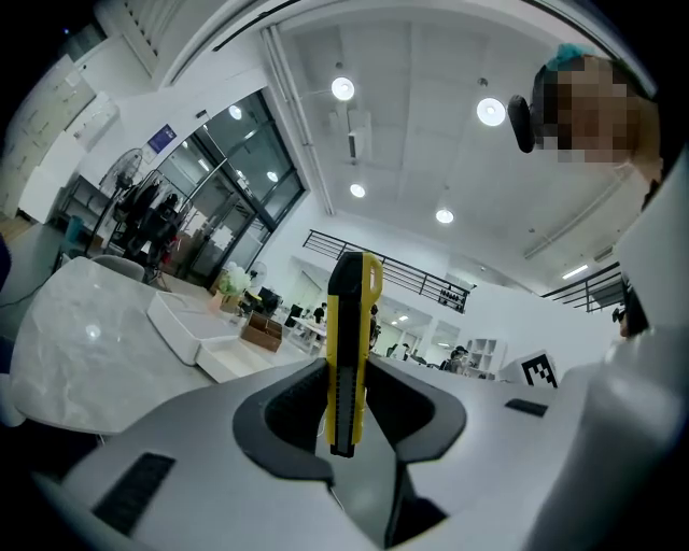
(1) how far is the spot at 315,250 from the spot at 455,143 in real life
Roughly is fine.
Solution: ~18 ft
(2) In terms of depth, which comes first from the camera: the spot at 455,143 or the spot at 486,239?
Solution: the spot at 455,143
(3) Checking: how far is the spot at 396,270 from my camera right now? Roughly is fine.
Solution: ~17 ft
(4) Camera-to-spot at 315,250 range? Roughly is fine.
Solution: ~20 ft
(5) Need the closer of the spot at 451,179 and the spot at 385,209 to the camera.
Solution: the spot at 451,179
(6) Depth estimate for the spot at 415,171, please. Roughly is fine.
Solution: ~14 ft
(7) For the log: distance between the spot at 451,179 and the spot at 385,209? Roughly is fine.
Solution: ~8 ft
